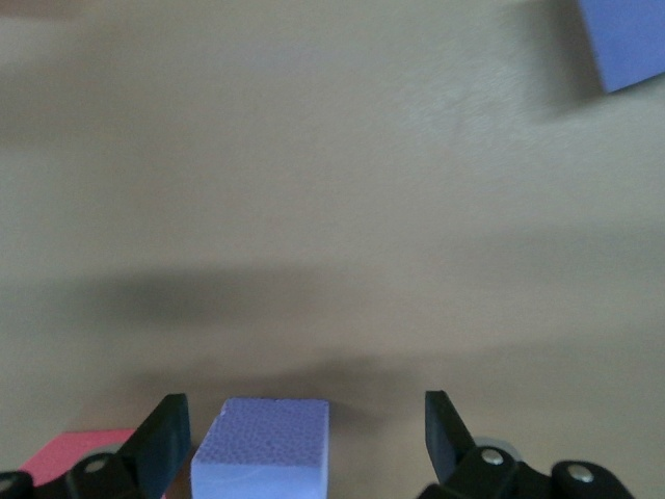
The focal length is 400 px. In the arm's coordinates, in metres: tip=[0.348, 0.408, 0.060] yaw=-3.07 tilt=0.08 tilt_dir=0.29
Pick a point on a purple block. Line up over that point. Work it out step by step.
Purple block: at (264, 447)
Going straight down, the gripper lands at: (322, 342)
Error right in the image: about -0.026 m
Error up in the image: about -0.037 m
Image right, in the arm's axes = (cos(yaw), sin(yaw)) = (cos(-3.07), sin(-3.07)) = (-0.997, -0.072)
Image up, in the arm's axes = (-sin(yaw), cos(yaw)) = (0.072, -0.997)
Move = error right * image right + error up * image up = -0.026 * (-0.997, -0.072) + (-0.037) * (0.072, -0.997) = (0.023, 0.039) m
New position = tip + move = (0.348, 0.408) + (0.023, 0.039) = (0.371, 0.447) m
Length of the move = sqrt(0.023^2 + 0.039^2) = 0.045 m
Lined up already (within 0.02 m)? 0.045 >= 0.02, so no
